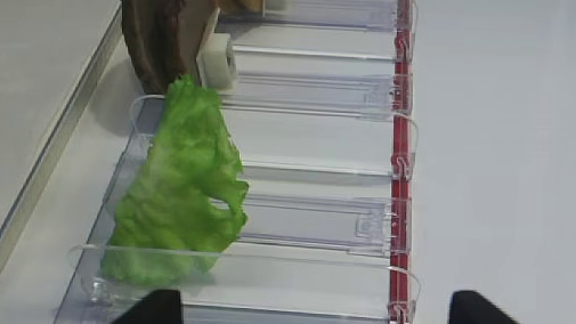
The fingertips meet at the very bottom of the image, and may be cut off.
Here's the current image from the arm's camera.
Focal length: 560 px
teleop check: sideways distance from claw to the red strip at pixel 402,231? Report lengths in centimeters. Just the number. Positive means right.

5.1

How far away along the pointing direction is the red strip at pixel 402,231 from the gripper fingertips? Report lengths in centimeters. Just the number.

20.3

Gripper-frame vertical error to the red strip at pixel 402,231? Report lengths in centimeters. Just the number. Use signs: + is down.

7.2

